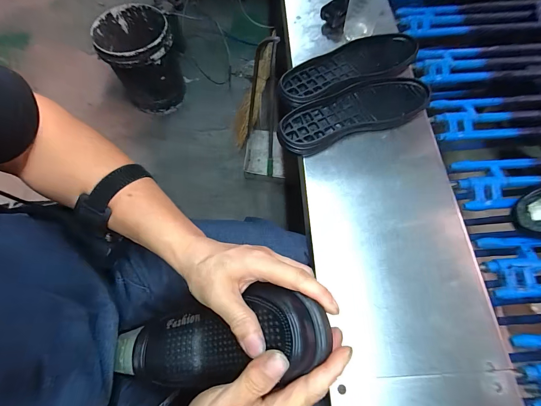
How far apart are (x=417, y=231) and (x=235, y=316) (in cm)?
31.6

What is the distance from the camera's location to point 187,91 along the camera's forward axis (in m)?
1.540

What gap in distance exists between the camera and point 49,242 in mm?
285

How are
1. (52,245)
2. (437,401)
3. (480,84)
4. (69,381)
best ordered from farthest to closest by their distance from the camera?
1. (480,84)
2. (437,401)
3. (52,245)
4. (69,381)

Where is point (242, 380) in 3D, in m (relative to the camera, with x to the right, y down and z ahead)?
(-0.022, 0.139, 0.218)

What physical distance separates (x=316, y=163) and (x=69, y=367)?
40.0cm

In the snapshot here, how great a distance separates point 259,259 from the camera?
25.6cm

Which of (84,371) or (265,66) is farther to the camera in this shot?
(265,66)

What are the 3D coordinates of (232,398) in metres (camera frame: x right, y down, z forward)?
(-0.029, 0.148, 0.212)

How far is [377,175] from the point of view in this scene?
0.463m

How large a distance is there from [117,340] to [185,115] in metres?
1.379

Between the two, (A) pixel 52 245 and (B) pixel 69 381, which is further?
(A) pixel 52 245

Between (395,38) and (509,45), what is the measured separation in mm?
285

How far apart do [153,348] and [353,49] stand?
604 millimetres

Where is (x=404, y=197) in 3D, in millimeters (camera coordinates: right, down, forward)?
(214, -9, 447)

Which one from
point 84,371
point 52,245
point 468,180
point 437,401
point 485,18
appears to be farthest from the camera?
point 485,18

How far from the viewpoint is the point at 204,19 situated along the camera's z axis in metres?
1.636

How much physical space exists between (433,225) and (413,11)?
0.554 m

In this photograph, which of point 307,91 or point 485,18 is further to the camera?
point 485,18

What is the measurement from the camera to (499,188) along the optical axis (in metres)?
0.488

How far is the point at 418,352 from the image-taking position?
14.17 inches

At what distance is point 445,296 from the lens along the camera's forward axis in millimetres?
388

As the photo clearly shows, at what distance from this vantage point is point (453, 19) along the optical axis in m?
0.656
